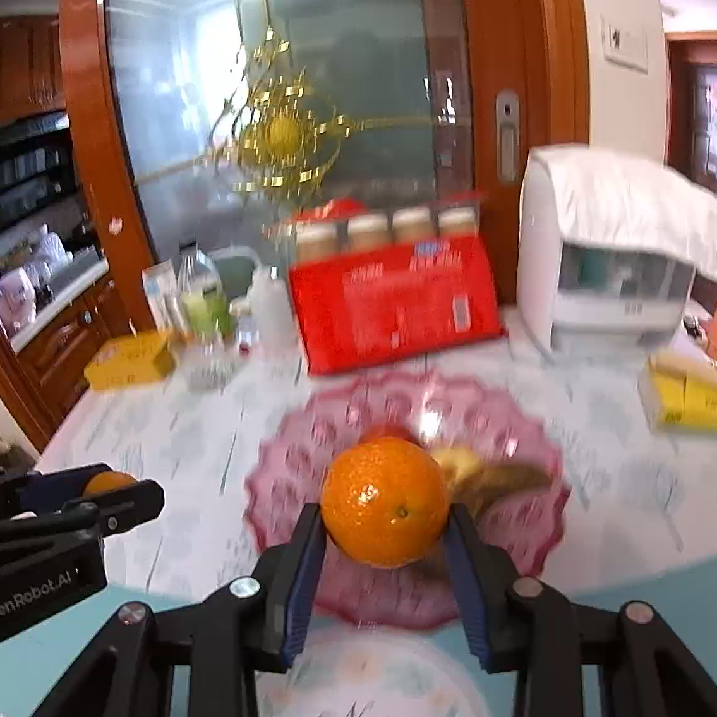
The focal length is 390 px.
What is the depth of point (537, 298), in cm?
49.3
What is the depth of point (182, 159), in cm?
50.4
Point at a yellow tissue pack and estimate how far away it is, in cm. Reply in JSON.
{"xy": [675, 401], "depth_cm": 37.3}
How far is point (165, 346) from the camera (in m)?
0.581
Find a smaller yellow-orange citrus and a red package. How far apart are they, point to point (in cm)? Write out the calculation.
Smaller yellow-orange citrus: at (384, 501), depth ≈ 10.6 cm
Red package: at (402, 301), depth ≈ 49.3 cm
Offset in the image plane ≈ 17.2 cm
Depth offset = 49.3 − 10.6 = 38.7 cm
Total distance = √(offset in the image plane² + depth offset²) = √(17.2² + 38.7²) = 42.4 cm
